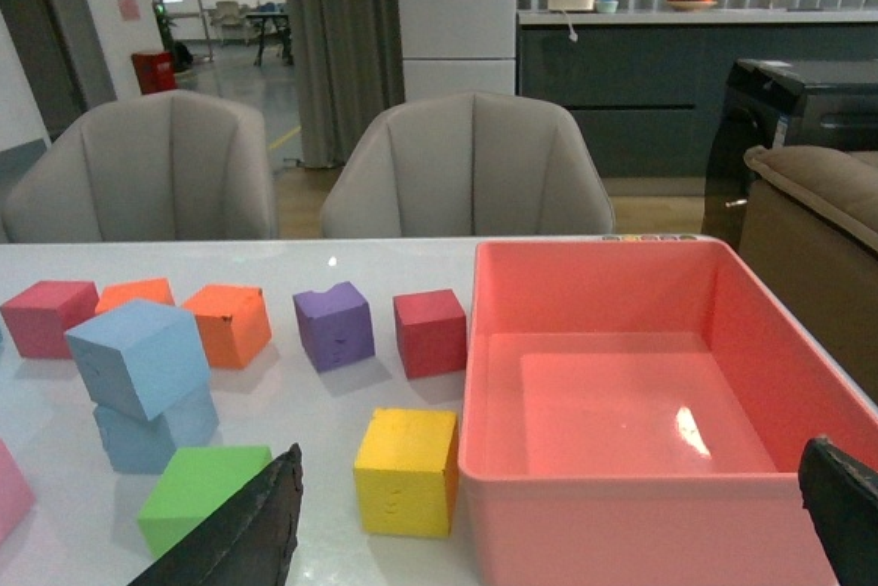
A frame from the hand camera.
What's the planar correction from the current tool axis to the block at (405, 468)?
It's 2.2 inches to the left and 7.9 inches down.
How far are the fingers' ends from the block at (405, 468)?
Looks like 11.6 inches.
